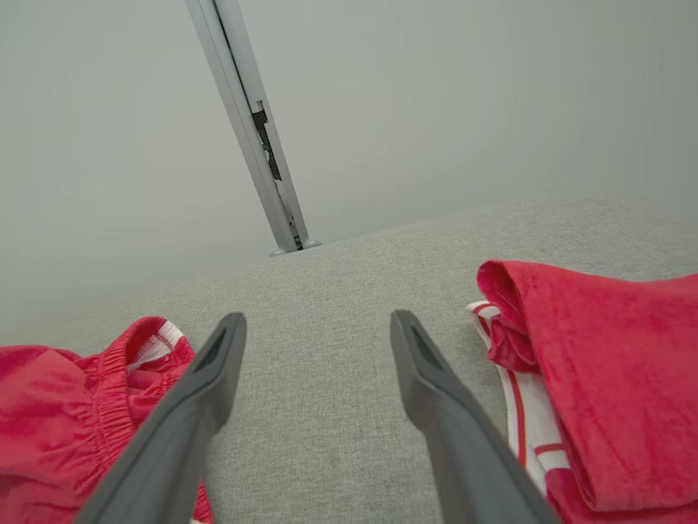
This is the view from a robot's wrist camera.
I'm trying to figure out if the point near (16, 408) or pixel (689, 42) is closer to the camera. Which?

The point near (16, 408).

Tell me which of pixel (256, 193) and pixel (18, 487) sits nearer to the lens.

Pixel (18, 487).

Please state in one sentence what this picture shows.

Two grey gripper fingers extend over a grey fabric-like surface with red and white cloth items on either side, while a metal post stands in the background against a pale wall.

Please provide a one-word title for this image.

Laundry

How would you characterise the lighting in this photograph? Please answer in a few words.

Soft, even and diffuse.

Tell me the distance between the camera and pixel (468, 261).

Approx. 31.7 cm.

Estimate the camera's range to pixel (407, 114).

Approx. 62.6 cm.

